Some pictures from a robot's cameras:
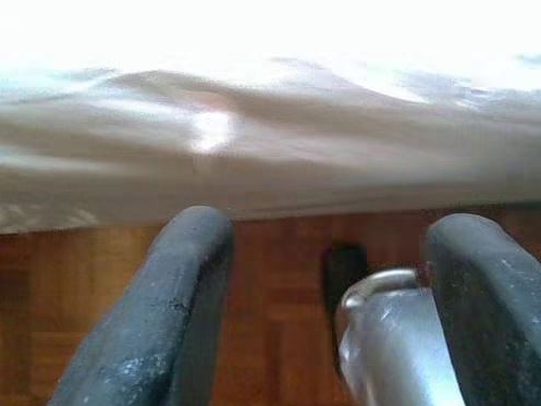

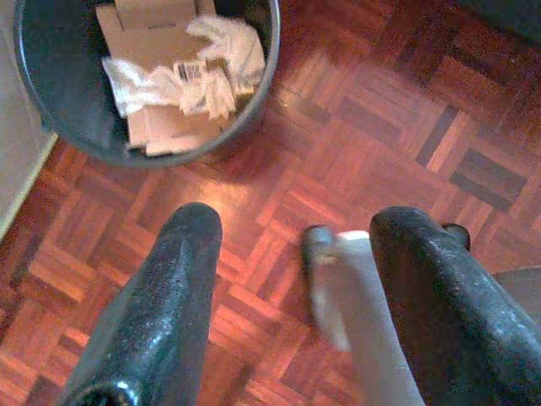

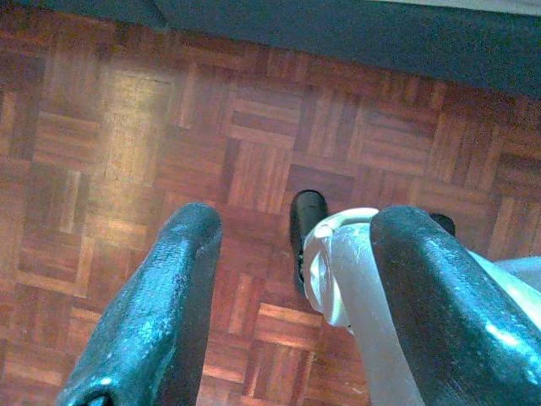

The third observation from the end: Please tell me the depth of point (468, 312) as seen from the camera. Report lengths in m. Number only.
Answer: 0.079
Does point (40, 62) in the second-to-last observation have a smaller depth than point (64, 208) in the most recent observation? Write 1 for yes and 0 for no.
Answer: 1
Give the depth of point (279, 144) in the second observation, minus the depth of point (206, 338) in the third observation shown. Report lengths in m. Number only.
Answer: 0.560
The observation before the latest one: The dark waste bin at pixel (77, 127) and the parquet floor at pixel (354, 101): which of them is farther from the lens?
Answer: parquet floor
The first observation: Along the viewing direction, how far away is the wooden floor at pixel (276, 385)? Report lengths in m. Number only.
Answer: 0.709
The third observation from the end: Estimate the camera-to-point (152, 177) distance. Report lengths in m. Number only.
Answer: 0.263
